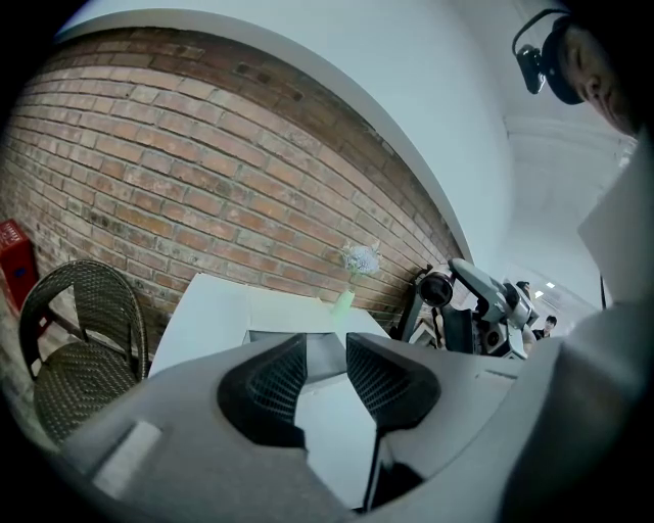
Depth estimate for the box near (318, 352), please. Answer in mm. It's about 389 mm away.
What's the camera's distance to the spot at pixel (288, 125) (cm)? 36.8 cm or so.
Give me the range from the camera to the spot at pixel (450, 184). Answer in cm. 53.1 cm, roughly.
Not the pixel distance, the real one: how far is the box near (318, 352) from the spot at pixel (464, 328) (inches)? About 13.9 in, straight-line.
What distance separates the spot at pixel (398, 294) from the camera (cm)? 93.4 cm, roughly.
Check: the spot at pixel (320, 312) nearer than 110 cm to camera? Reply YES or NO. YES
